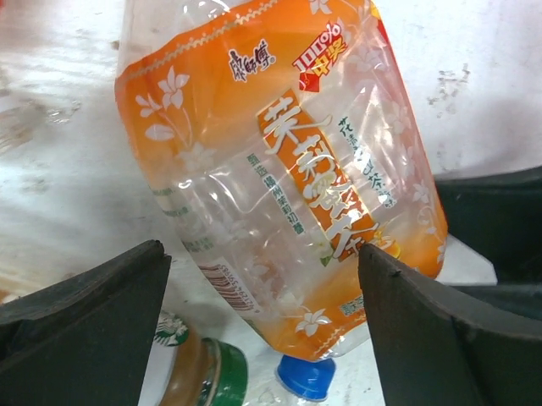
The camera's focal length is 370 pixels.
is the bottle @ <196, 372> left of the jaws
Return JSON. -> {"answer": true}
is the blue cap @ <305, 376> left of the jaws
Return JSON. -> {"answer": false}
